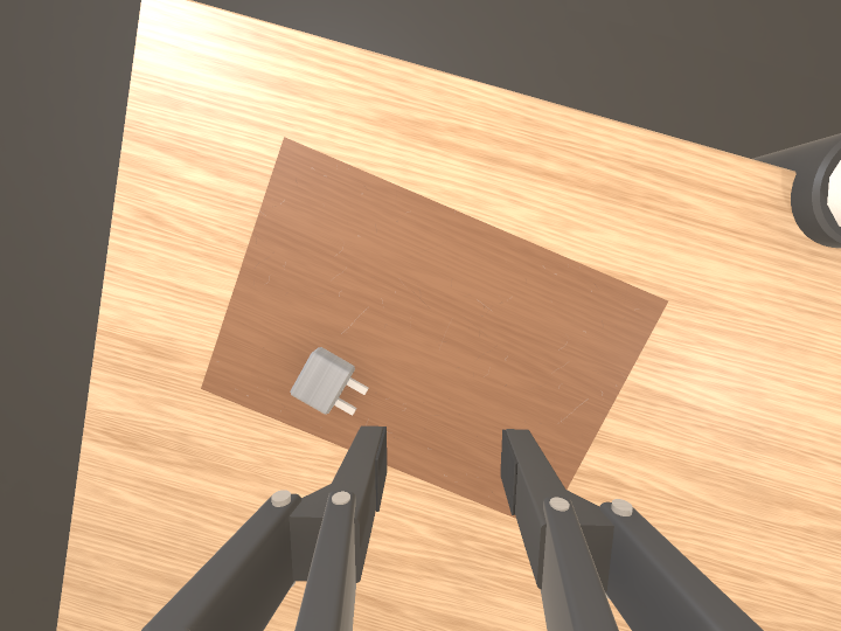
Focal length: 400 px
Q1. Please estimate how far the spot at pixel (136, 427) lies ahead of the gripper tips along its pointing axis. Report lengths in mm.
A1. 210

Q2. With depth held fixed, what translation aligns the gripper with the spot at pixel (533, 277)? Report lengths in mm.
A2. right 80 and up 44

Q3. Could you work out the full three-part move from my fingertips to the spot at pixel (276, 101)? Report lengths in mm.
A3. left 133, up 186 and forward 213

Q4. I need to know whether the charger is less than 400 mm from the hand's fingertips. Answer yes or no.
A4. Yes.

Q5. Align with the spot at pixel (136, 427): left or right?
A5. left

Q6. The spot at pixel (533, 277) is how far from the camera? Report lengths in mm.
A6. 335

